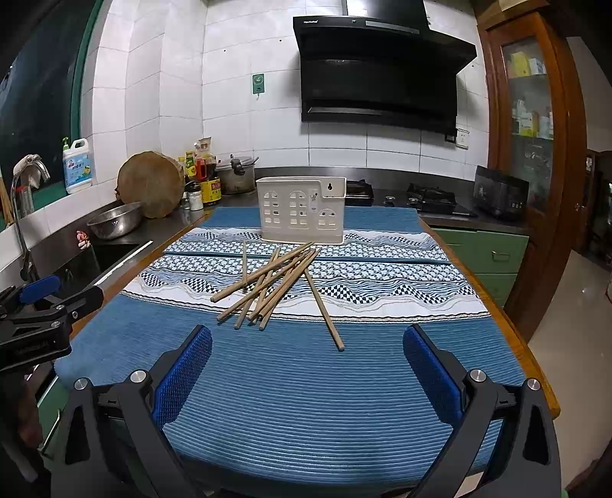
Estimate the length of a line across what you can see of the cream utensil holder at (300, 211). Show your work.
True span ≈ 19.0 cm
Edges: (258, 209), (344, 210)
Span in pixels = √((344 − 258)² + (210 − 209)²) = 86 px
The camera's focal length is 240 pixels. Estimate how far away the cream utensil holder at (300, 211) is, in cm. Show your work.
Depth = focal length × true span ÷ span in pixels = 240 × 19.0 ÷ 86 = 53.0 cm
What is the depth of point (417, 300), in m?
0.330
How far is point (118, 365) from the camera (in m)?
0.218
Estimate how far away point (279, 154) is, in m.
1.260
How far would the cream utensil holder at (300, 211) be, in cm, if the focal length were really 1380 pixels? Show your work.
Depth = focal length × true span ÷ span in pixels = 1380 × 19.0 ÷ 86 = 304.9 cm
